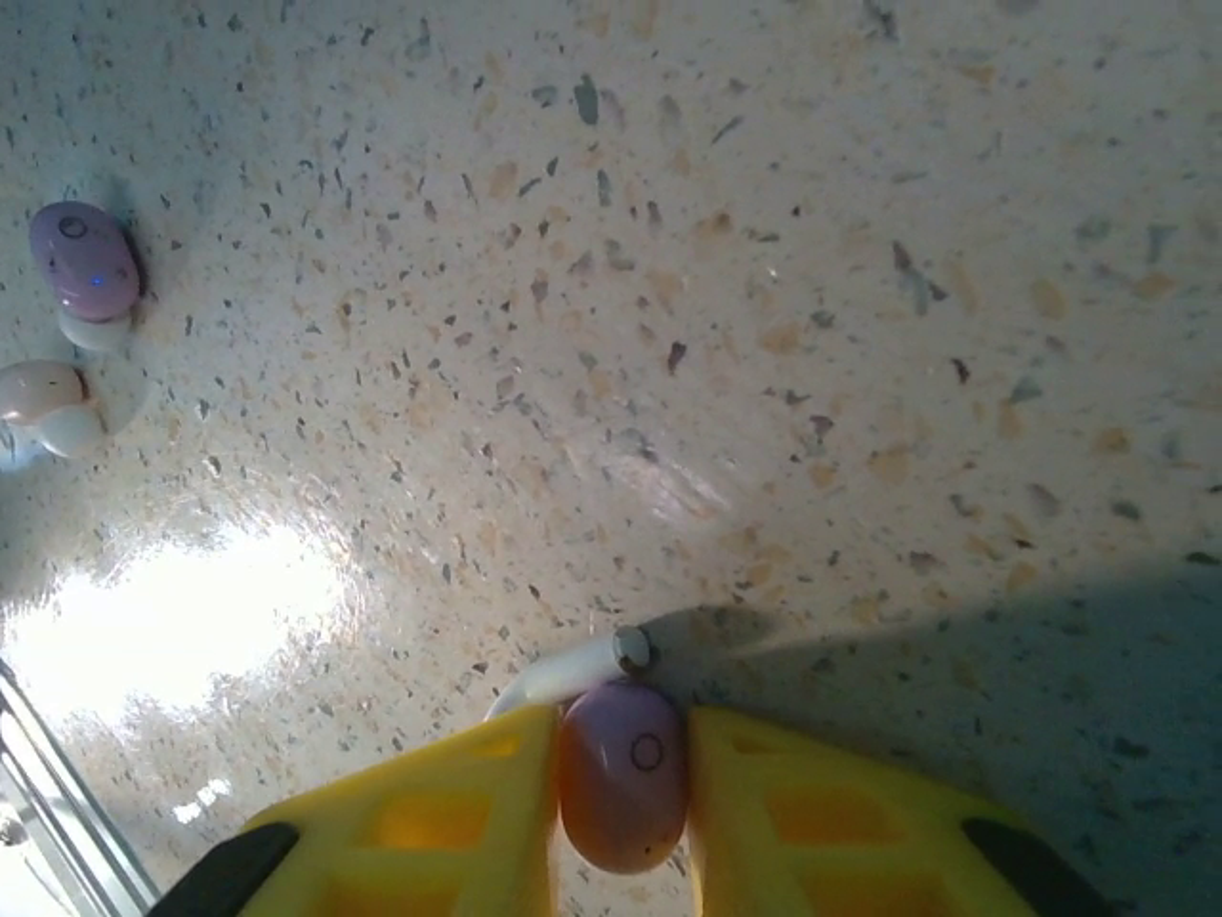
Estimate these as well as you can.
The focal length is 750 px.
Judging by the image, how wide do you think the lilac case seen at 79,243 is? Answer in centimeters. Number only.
1.5
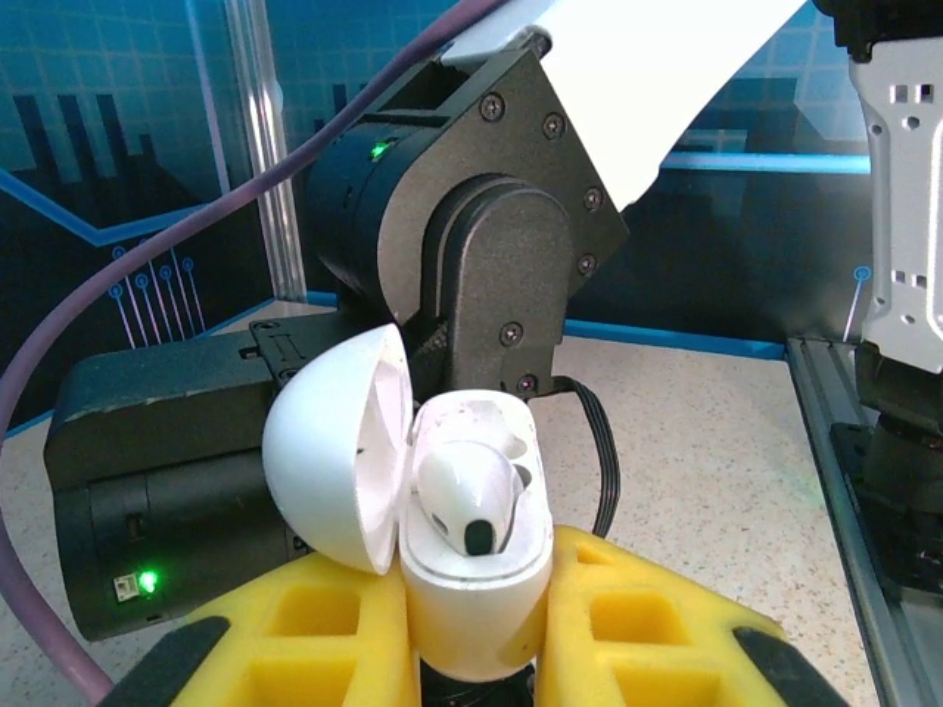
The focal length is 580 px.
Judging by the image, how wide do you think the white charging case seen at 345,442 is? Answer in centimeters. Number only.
4.2
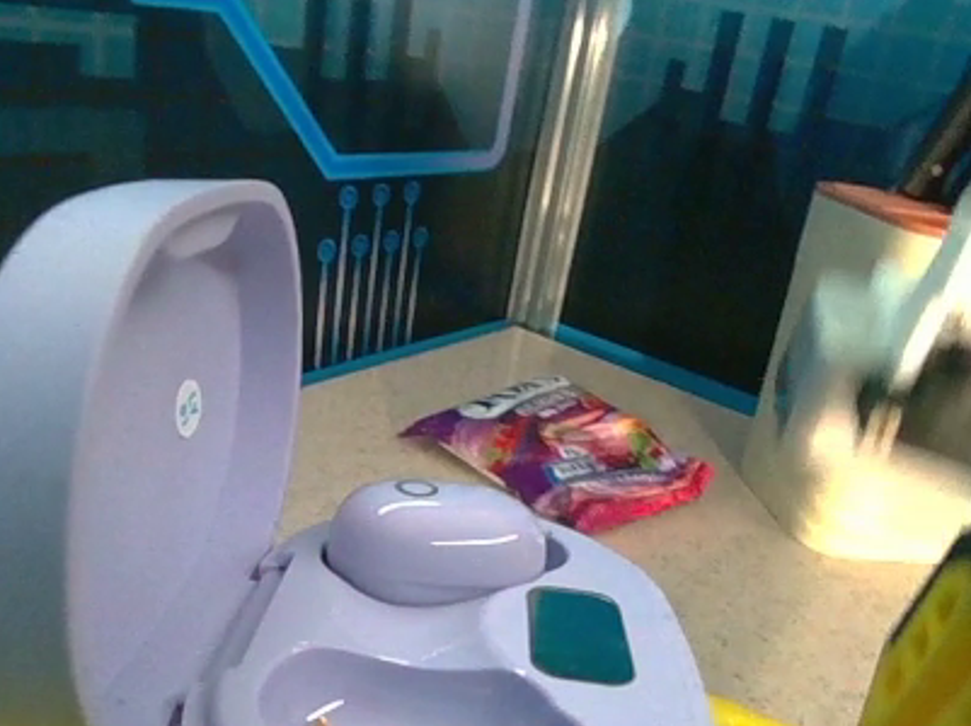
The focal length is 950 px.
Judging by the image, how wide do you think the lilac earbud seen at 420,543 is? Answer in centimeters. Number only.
1.1
